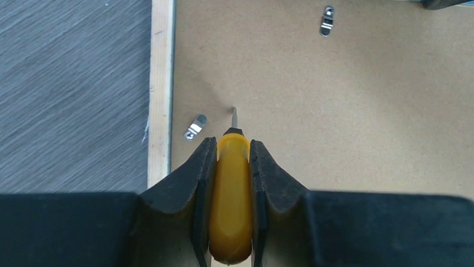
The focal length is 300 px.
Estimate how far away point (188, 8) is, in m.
0.217
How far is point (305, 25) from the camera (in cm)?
22.7
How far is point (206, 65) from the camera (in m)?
0.222
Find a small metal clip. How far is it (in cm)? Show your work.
Pixel: (196, 125)
Endpoints: (186, 139), (204, 116)
Apparent span = √((204 − 186)² + (139 − 116)²) = 29 px
Physical span ≈ 2.3 cm
Depth = focal length × physical span / apparent span = 300 × 2.3 / 29 = 23.8 cm
